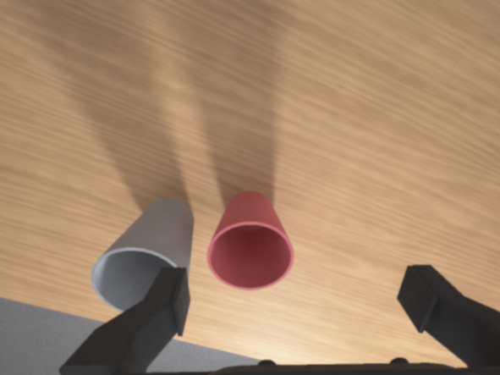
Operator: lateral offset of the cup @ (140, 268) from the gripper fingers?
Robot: 13.7cm left.
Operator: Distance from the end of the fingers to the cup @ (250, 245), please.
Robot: About 20.3cm.
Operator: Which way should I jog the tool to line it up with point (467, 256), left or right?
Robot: Right.
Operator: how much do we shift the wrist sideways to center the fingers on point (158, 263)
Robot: 12.3cm left.
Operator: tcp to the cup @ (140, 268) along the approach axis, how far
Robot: About 14.1cm.
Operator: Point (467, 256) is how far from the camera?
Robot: About 37.3cm.
